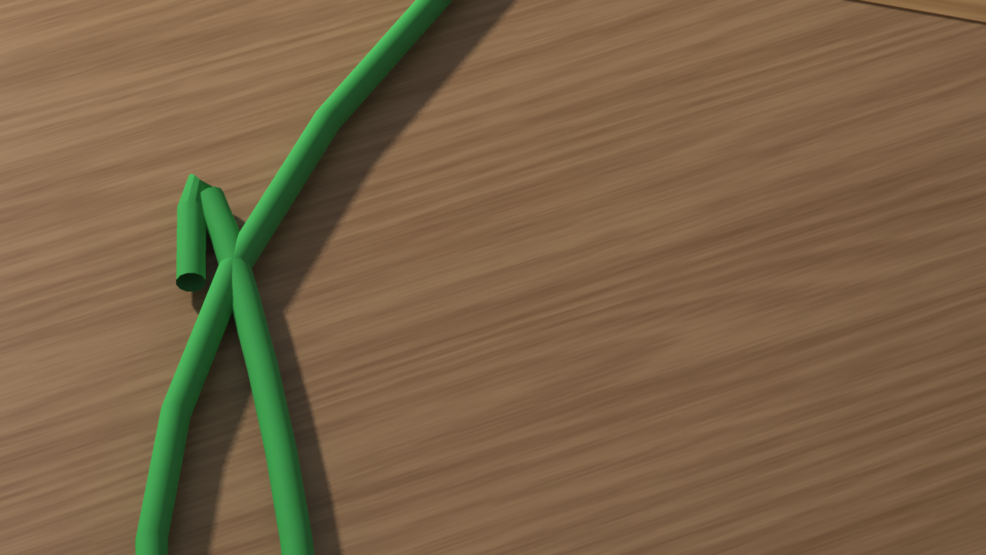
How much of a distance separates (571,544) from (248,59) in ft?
0.451

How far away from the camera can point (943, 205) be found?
0.507 m

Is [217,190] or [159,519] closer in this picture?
[159,519]

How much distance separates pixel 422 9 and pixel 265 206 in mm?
61

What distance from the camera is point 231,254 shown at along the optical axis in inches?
19.63

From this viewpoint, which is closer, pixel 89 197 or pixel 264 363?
pixel 264 363

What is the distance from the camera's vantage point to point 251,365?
0.483 metres

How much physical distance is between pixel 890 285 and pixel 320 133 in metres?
0.116

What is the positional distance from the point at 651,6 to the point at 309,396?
0.120 m

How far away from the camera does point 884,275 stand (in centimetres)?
49.6

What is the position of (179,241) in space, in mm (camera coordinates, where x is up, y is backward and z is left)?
(7, -502, 60)

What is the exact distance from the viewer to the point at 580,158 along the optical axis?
519mm

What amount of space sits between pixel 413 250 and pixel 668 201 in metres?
0.051

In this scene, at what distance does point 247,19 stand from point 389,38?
3.4cm

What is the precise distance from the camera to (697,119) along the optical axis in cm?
52.4

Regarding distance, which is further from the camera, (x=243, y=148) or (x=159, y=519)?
(x=243, y=148)

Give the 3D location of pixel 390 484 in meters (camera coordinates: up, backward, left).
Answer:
(-0.037, -0.471, 0.018)

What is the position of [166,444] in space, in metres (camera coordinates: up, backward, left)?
(-0.030, -0.471, 0.059)

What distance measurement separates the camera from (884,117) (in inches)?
20.56

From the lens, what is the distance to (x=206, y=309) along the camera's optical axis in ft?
1.610

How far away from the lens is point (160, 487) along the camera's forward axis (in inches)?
18.30
